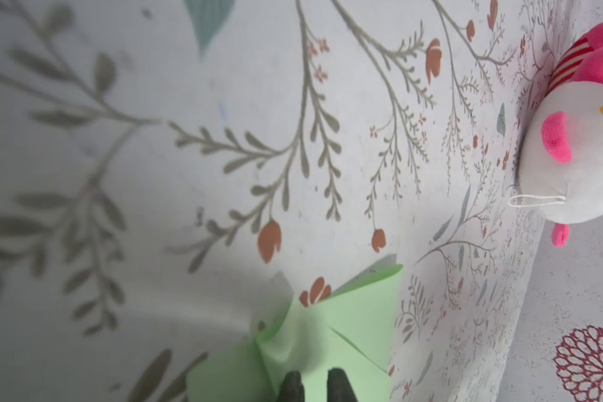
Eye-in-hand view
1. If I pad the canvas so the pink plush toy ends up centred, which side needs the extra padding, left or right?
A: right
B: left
A
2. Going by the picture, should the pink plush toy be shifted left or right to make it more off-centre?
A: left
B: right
B
